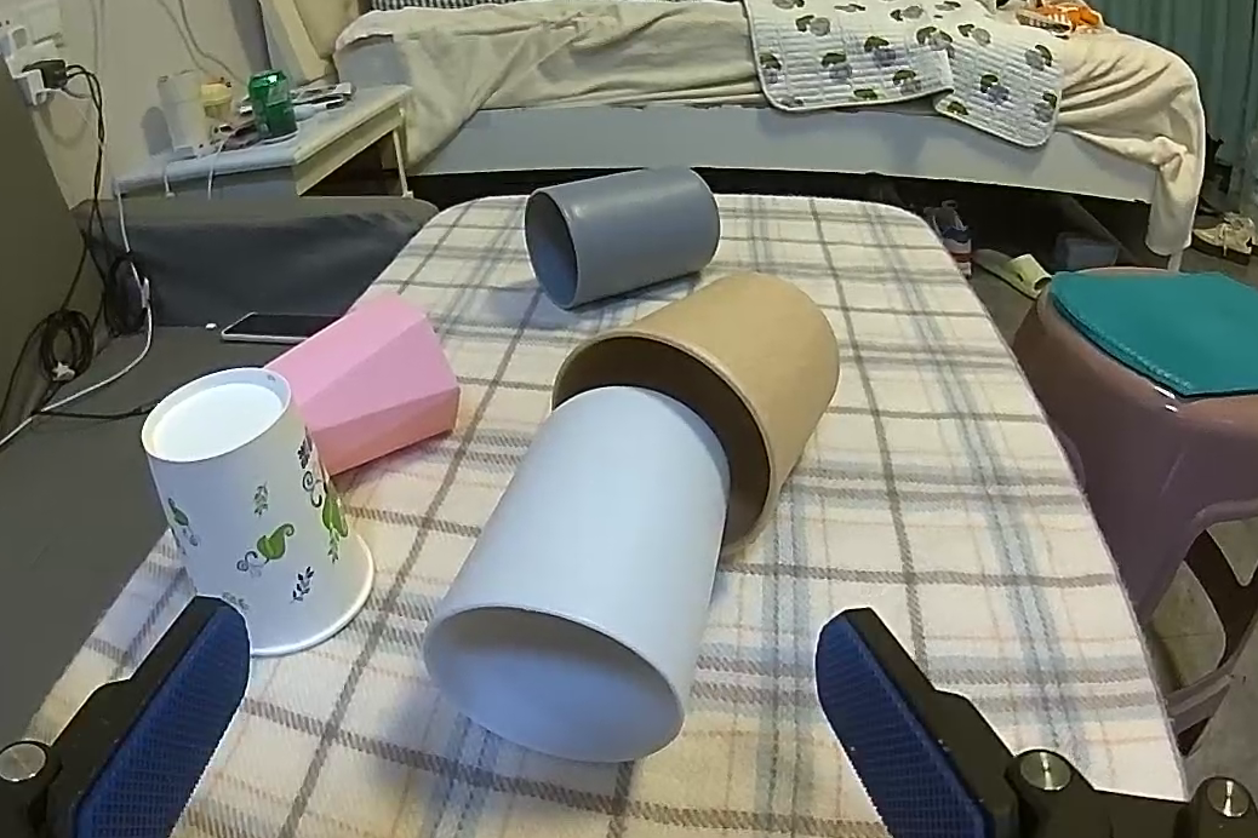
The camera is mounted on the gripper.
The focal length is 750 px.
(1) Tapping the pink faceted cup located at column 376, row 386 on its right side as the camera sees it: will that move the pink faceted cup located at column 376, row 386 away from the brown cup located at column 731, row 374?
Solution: Yes
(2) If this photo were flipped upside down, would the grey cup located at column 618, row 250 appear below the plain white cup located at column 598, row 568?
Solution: Yes
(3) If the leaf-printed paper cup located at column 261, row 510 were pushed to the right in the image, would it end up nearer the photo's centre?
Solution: Yes
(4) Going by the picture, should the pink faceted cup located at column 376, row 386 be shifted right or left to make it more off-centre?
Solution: Left
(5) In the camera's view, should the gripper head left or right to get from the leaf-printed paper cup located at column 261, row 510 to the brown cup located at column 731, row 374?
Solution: Right
